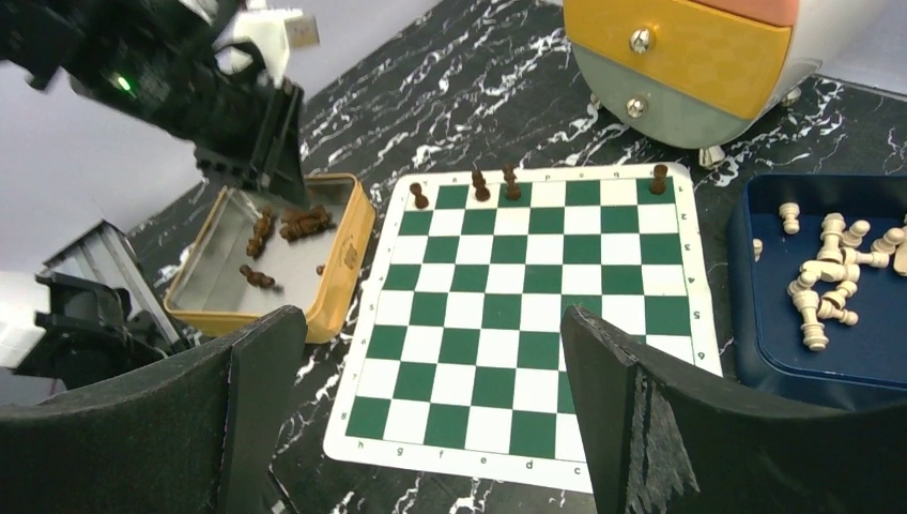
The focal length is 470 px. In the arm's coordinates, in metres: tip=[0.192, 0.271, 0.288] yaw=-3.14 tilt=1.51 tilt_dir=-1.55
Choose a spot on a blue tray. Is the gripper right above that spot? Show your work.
Blue tray: at (848, 377)
Spot straight below the gripper: (527, 482)
Offset right in the image ≈ 0.225 m
Offset up in the image ≈ 0.043 m
Image right, in the arm's axes = (cos(yaw), sin(yaw)) = (cos(-3.14), sin(-3.14)) = (-1.000, -0.002)
Image up, in the arm's axes = (-sin(yaw), cos(yaw)) = (0.002, -1.000)
Move = offset right × image right + offset up × image up = 0.225 × (-1.000, -0.002) + 0.043 × (0.002, -1.000) = (-0.225, -0.043) m
Goal = tip + move = (0.192, 0.271) + (-0.225, -0.043) = (-0.033, 0.228) m
Length of the move = √((-0.225)² + (-0.043)²) = 0.229 m
Lined up (within 0.02 m)? 0.229 ≥ 0.02, so no
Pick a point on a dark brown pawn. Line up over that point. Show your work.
Dark brown pawn: at (414, 186)
Spot straight below the gripper: (527, 482)
Offset right in the image ≈ -0.091 m
Offset up in the image ≈ 0.303 m
Image right, in the arm's axes = (cos(yaw), sin(yaw)) = (cos(-3.14), sin(-3.14)) = (-1.000, -0.002)
Image up, in the arm's axes = (-sin(yaw), cos(yaw)) = (0.002, -1.000)
Move = offset right × image right + offset up × image up = -0.091 × (-1.000, -0.002) + 0.303 × (0.002, -1.000) = (0.092, -0.303) m
Goal = tip + move = (0.192, 0.271) + (0.092, -0.303) = (0.284, -0.032) m
Length of the move = √(0.092² + (-0.303)²) = 0.317 m
Lined up before moving (within 0.02 m)? 0.317 ≥ 0.02, so no
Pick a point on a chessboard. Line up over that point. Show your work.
Chessboard: at (552, 241)
Spot straight below the gripper: (527, 482)
Offset right in the image ≈ 0.050 m
Offset up in the image ≈ 0.225 m
Image right, in the arm's axes = (cos(yaw), sin(yaw)) = (cos(-3.14), sin(-3.14)) = (-1.000, -0.002)
Image up, in the arm's axes = (-sin(yaw), cos(yaw)) = (0.002, -1.000)
Move = offset right × image right + offset up × image up = 0.050 × (-1.000, -0.002) + 0.225 × (0.002, -1.000) = (-0.050, -0.225) m
Goal = tip + move = (0.192, 0.271) + (-0.050, -0.225) = (0.142, 0.046) m
Length of the move = √((-0.050)² + (-0.225)²) = 0.230 m
Lined up before moving (within 0.02 m)? 0.230 ≥ 0.02, so no
